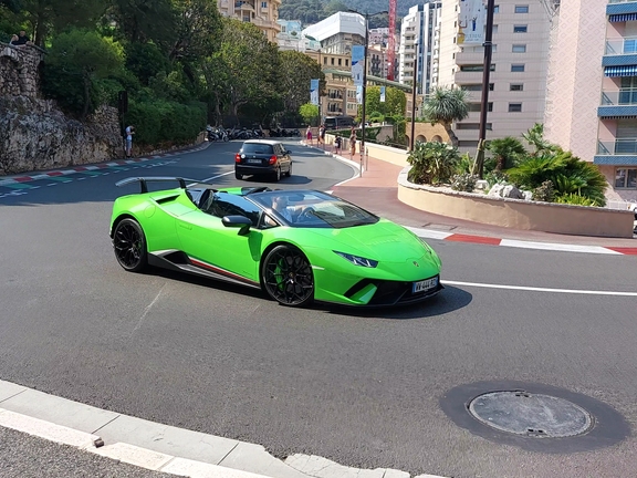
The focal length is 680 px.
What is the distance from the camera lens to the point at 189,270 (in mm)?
8148

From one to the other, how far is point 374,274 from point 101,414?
3100 mm

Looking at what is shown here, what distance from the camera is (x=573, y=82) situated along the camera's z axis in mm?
46053

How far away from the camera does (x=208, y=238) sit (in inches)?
312

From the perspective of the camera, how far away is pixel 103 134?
34.9m

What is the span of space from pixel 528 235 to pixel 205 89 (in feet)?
207

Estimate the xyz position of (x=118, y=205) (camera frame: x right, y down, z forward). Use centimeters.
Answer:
(-263, -44, 903)

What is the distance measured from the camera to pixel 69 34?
3026 cm

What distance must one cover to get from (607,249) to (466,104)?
218ft

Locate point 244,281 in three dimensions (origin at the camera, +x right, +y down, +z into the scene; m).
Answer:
(-0.82, 0.48, 7.65)

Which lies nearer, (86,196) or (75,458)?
(75,458)

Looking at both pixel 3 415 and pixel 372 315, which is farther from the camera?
pixel 372 315

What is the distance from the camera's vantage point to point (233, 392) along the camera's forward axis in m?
5.08

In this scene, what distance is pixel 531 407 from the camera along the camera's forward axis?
15.9 ft

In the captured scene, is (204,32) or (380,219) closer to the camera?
(380,219)

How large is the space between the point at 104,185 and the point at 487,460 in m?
19.5

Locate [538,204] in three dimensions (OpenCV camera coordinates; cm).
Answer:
(467, -74, 1451)

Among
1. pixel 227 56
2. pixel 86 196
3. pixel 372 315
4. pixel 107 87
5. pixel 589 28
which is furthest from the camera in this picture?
pixel 227 56

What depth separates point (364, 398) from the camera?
4.98 meters

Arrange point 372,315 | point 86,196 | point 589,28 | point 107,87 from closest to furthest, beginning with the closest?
point 372,315 < point 86,196 < point 107,87 < point 589,28

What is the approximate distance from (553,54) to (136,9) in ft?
103

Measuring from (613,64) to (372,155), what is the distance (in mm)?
16708

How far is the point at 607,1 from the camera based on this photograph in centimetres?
4429
